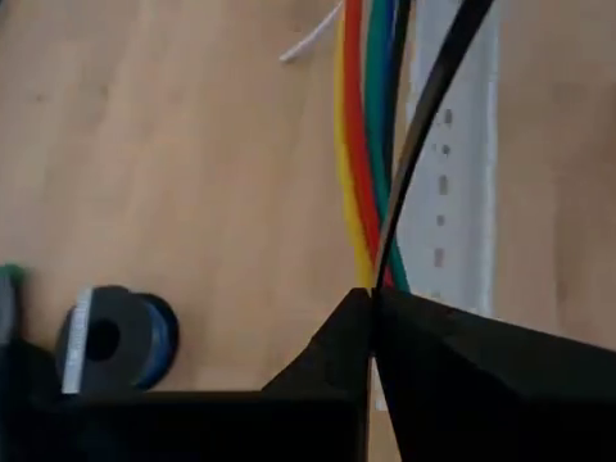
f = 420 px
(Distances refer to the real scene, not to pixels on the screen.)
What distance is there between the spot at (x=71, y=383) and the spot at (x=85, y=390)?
1.1 centimeters

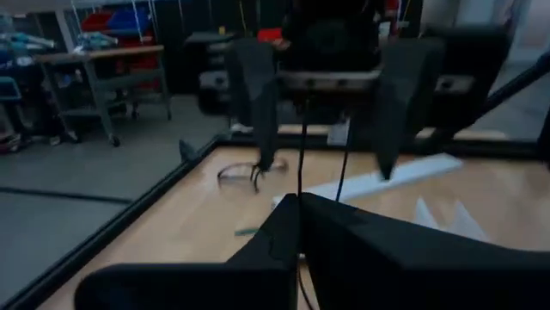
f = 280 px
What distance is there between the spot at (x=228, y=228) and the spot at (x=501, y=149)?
58.8 centimeters

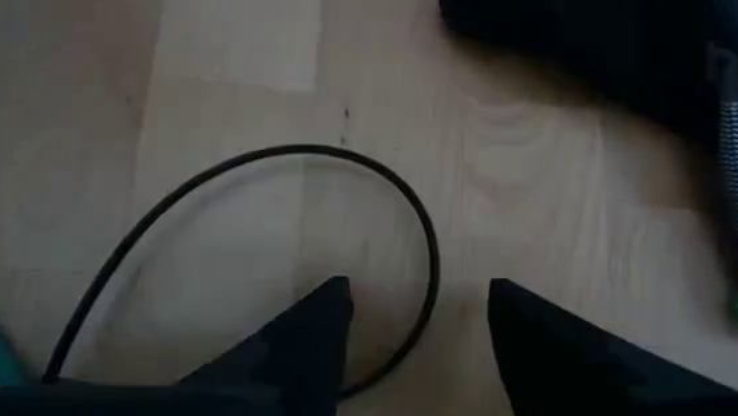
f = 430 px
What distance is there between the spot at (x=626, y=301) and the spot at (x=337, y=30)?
10.3 centimeters

